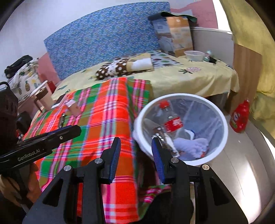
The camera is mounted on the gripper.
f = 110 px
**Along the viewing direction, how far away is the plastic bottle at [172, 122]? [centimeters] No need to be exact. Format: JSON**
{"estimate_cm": 28}

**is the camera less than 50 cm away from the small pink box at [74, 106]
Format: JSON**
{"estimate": true}

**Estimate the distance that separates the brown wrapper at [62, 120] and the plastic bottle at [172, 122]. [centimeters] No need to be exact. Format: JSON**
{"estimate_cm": 40}

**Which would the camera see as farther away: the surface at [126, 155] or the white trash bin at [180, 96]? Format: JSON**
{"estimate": "white trash bin at [180, 96]"}

